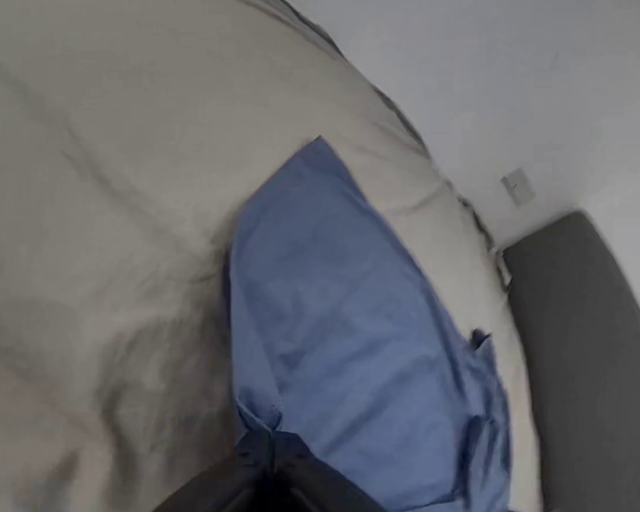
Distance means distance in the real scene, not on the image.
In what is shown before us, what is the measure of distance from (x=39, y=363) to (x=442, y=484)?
1.336 ft

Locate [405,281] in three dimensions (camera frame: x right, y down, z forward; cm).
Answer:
(11.8, 3.3, 44.6)

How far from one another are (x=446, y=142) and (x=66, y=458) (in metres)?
1.41

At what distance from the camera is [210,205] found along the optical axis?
250mm

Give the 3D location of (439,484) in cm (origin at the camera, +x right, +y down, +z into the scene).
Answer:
(14.8, 25.3, 30.5)

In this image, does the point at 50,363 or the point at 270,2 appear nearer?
the point at 50,363

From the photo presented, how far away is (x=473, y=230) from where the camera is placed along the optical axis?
4.057 ft

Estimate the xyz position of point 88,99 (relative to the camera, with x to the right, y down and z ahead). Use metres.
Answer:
(-0.178, -0.133, 0.204)

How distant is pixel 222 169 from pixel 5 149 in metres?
0.18

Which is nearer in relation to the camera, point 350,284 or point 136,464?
point 136,464

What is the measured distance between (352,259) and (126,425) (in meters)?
0.28

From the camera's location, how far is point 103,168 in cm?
19.0

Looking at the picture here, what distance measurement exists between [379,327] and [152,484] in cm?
26.5

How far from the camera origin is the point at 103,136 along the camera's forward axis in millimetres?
201

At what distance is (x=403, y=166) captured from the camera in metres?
0.79

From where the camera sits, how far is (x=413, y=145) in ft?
3.52

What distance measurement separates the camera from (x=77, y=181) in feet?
0.56

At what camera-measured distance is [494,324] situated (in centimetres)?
84.1

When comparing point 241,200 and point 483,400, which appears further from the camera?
point 483,400

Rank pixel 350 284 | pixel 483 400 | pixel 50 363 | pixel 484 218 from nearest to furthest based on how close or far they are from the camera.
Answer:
pixel 50 363
pixel 350 284
pixel 483 400
pixel 484 218

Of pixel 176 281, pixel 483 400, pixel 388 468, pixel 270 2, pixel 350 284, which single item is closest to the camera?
pixel 176 281

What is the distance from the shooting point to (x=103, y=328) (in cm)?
14.9

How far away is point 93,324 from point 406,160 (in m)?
0.84
